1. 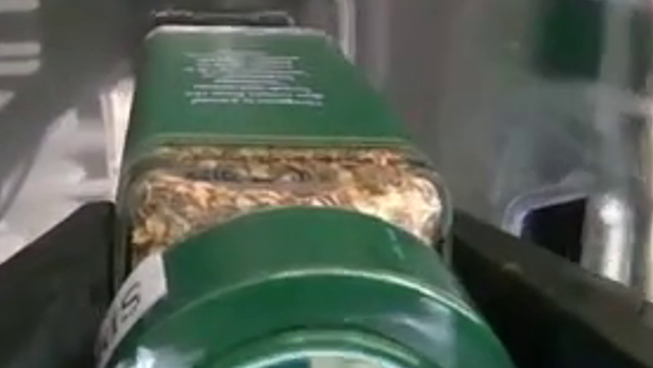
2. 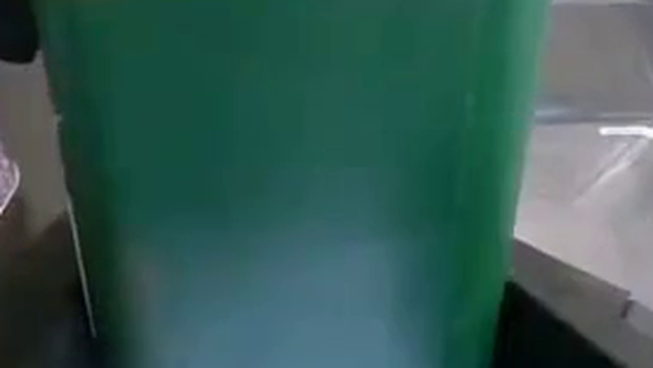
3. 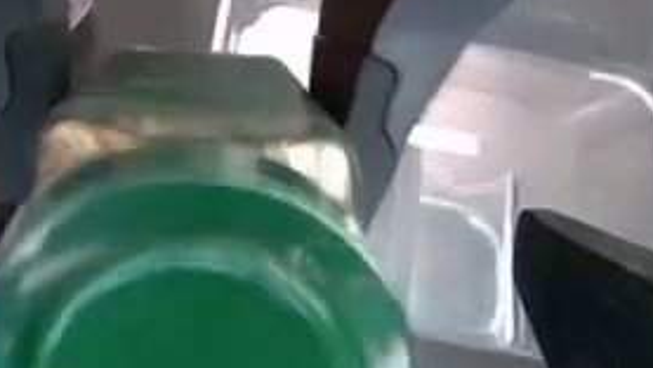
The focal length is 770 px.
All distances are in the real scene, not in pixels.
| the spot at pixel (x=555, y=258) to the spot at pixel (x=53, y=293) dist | 6.2 cm |
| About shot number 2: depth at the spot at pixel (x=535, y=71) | 7.6 cm |
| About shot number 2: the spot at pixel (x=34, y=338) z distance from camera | 6.7 cm |
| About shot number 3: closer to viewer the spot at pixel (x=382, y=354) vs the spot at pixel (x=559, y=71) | the spot at pixel (x=382, y=354) |
